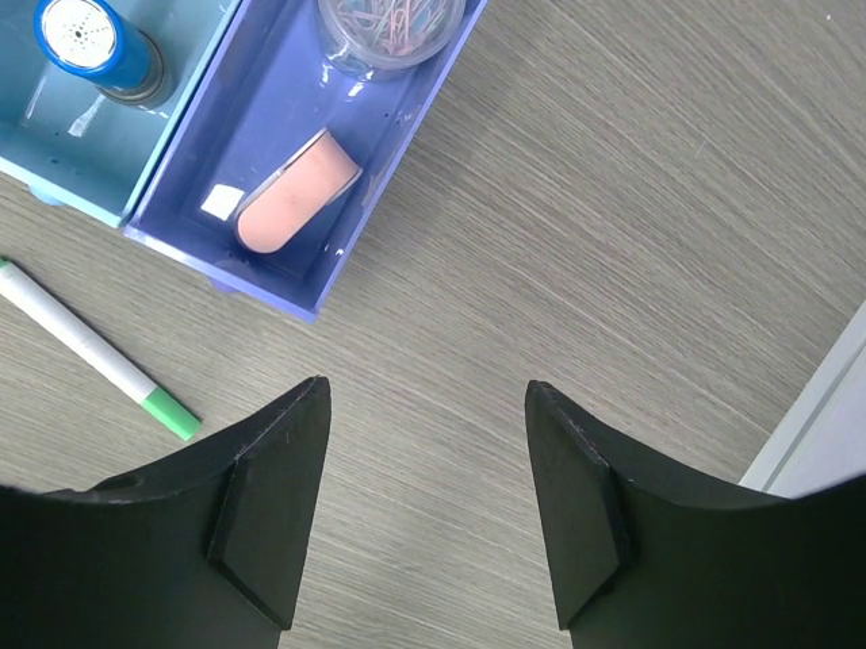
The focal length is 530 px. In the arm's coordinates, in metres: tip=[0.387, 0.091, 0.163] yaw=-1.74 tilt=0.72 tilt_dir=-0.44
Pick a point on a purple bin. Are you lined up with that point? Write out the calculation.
Purple bin: at (272, 91)
Where the gripper would land if it went straight down: (367, 307)
Error right in the picture: about -0.045 m
Error up in the picture: about 0.109 m
Picture right, in the arm's axes = (cos(yaw), sin(yaw)) = (cos(-1.74), sin(-1.74)) = (-0.168, -0.986)
Picture up, in the arm's axes = (-sin(yaw), cos(yaw)) = (0.986, -0.168)
Move = error right * picture right + error up * picture up = -0.045 * (-0.168, -0.986) + 0.109 * (0.986, -0.168) = (0.115, 0.026) m
Target = tip + move = (0.387, 0.091) + (0.115, 0.026) = (0.502, 0.117) m
Length of the move = sqrt(0.115^2 + 0.026^2) = 0.118 m
Lined up (within 0.02 m)? 0.118 >= 0.02, so no
